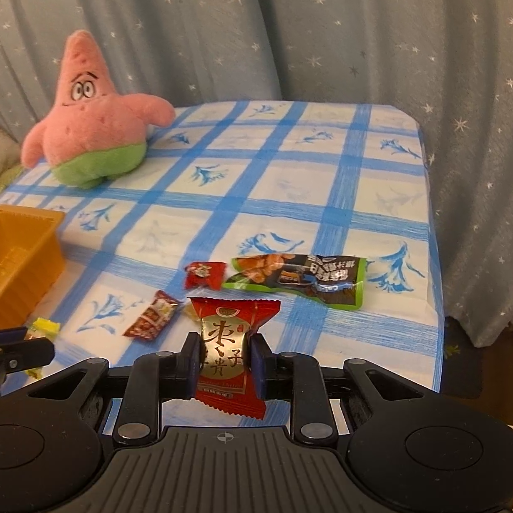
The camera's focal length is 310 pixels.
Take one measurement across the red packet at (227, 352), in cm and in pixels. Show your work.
Actual size ~ 5.4 cm
Endpoints: (219, 410), (235, 300)
Size in the image = sqrt((235 - 219)**2 + (410 - 300)**2) = 111 px
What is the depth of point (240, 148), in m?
0.42
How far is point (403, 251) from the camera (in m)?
0.24
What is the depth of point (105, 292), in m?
0.30
